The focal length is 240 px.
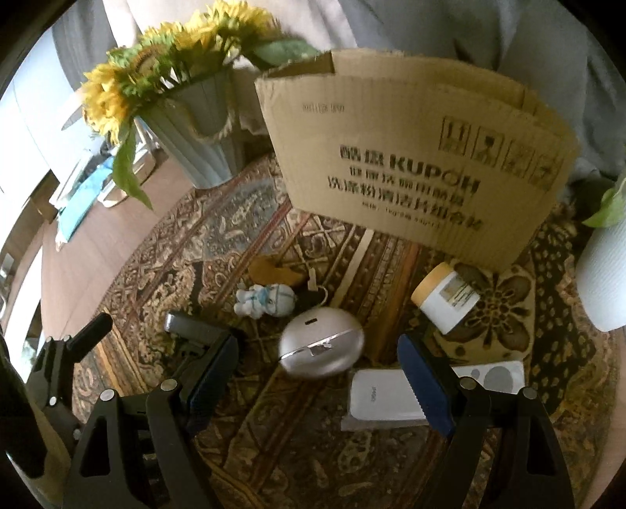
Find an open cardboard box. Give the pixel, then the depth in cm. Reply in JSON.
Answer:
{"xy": [415, 157], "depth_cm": 13.8}

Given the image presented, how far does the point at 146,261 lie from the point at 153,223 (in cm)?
8.2

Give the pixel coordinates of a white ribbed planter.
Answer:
(603, 274)

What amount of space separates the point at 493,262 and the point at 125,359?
0.385 m

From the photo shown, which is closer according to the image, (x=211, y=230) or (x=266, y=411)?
(x=266, y=411)

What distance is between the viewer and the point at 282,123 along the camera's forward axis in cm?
16.4

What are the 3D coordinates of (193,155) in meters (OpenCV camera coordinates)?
(-0.164, -0.151, 0.265)

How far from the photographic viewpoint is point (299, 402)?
0.156m

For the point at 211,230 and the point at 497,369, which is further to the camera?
the point at 211,230

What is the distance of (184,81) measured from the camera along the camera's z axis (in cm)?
17.2

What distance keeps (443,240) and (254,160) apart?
0.299 m

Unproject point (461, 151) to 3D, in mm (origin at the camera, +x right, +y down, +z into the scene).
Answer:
(89, -72, 116)

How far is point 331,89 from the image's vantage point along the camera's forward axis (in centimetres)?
12.2

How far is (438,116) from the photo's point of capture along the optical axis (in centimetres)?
10.5

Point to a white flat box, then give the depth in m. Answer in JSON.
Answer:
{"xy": [382, 399], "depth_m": 0.139}

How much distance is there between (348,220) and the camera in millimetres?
235

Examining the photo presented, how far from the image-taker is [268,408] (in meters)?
0.156

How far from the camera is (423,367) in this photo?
0.082m

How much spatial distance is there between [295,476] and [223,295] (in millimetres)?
170

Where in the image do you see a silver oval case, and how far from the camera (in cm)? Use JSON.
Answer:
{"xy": [322, 343], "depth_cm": 15.2}

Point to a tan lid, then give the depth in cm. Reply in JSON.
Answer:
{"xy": [428, 282], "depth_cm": 15.7}

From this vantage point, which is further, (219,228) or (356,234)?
(219,228)
